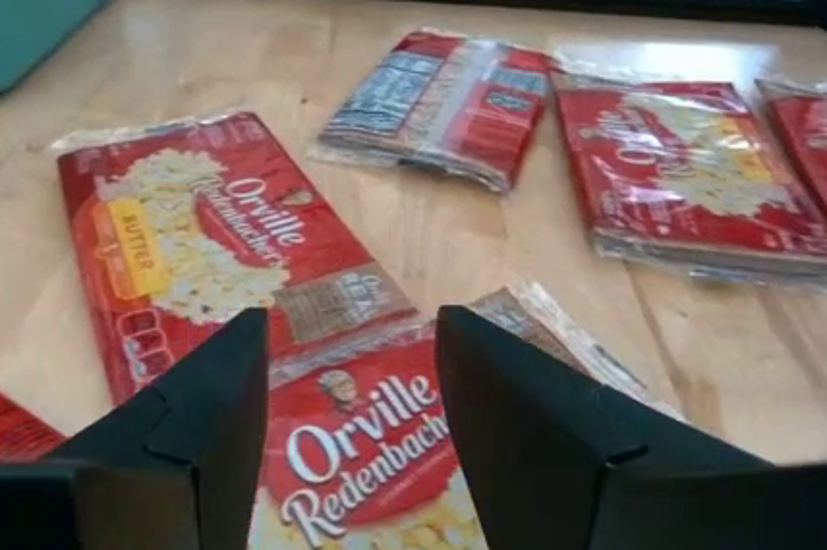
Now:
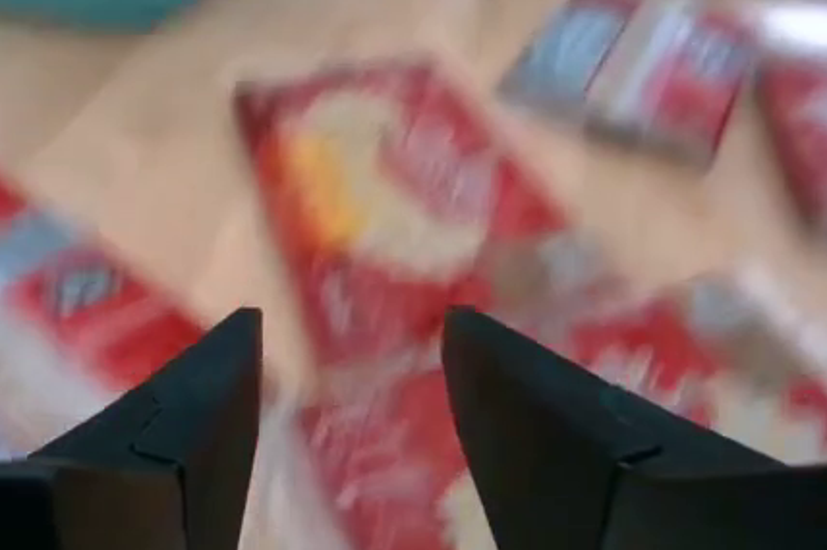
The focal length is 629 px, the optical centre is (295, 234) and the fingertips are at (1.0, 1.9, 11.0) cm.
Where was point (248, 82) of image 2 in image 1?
[76, 147]
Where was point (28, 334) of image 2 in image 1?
out of view
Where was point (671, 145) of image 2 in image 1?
[474, 175]
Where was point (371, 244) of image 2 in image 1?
[178, 295]
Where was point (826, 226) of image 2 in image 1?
[602, 236]
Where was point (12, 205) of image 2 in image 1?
out of view
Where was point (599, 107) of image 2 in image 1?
[410, 144]
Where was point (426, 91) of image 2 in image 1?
[246, 142]
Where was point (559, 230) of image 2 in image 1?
[361, 264]
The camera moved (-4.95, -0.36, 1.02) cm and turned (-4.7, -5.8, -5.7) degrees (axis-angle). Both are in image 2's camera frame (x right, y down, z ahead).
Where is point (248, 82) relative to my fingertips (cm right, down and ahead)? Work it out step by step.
In image 1: (76, 147)
Lens distortion: small
Corrected for the turn = (76, 147) rotated by (4.7, 5.8, 5.7) degrees = (154, 79)
Shift in x = 154 − 248 = -94 px
Pixels from centre = 154 − 295 = -141 px
Depth = (focal length × move right − pixels from centre × move ahead) ÷ shift = (629 × (-4.95) − (-141) × 1.02) ÷ (-94) = (-3113.55 − (-143.82)) ÷ (-94) = -2969.73 ÷ (-94) = 31.6 cm
Right of the camera = (x − centre x) × depth ÷ focal length = (248 − 295) × 31.6 ÷ 629 = -2.4 cm
Down from the camera = (y − centre y) × depth ÷ focal length = (82 − 234) × 31.6 ÷ 629 = -7.6 cm
From the fingertips = (right, down, depth) − fingertips = (-2.4, -7.6, 31.6) − (1.0, 1.9, 11.0) = (-3.4, -9.5, 20.6) cm
Between the fingers? no
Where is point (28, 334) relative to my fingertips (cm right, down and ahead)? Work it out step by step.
In image 1: out of view, so can't triangulate
Depth by eye ≈ 19.6 cm
Right of the camera = (x − centre x) × depth ÷ focal length = (28 − 295) × 19.6 ÷ 629 = -8.3 cm
Down from the camera = (y − centre y) × depth ÷ focal length = (334 − 234) × 19.6 ÷ 629 = 3.1 cm
From the fingertips = (right, down, depth) − fingertips = (-8.3, 3.1, 19.6) − (1.0, 1.9, 11.0) = (-9.3, 1.2, 8.6) cm
Between the fingers? no
